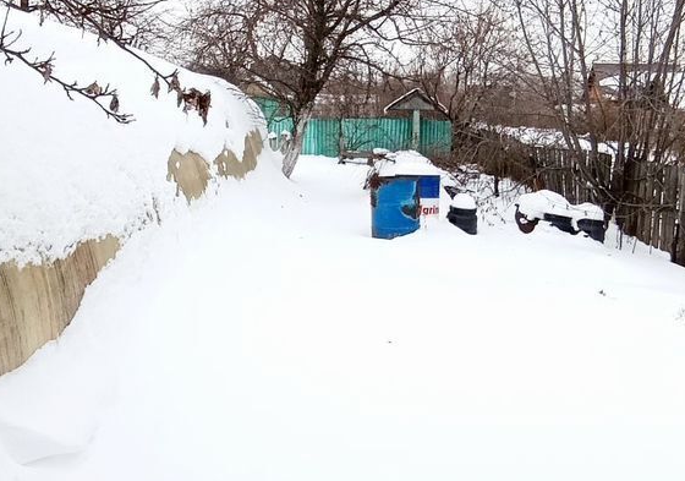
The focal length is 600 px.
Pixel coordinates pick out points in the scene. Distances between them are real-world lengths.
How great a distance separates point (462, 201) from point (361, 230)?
1.30 metres

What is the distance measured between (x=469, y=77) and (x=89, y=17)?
43.8 feet

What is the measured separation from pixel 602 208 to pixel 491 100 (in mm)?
5910

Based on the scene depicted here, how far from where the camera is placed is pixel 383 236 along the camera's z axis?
23.2ft

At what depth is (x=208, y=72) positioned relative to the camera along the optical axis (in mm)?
11899

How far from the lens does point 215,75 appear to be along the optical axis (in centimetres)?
1174

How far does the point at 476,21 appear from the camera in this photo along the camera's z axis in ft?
35.6

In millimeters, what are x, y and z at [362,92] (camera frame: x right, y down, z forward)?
(364, -3370, 13136)

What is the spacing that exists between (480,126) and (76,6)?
38.9ft

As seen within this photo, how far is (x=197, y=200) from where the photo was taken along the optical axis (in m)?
5.73

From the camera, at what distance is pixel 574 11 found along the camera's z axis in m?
7.87

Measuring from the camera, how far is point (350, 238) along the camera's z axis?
6.78 meters

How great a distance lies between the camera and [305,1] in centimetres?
986

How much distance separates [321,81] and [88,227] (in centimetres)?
791

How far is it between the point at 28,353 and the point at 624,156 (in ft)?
25.8

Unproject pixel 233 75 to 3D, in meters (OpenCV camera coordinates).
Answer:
(-2.23, -3.30, 11.32)

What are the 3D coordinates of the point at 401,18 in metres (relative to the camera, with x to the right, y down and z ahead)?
(0.98, -3.93, 10.23)

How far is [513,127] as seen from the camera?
38.0 ft
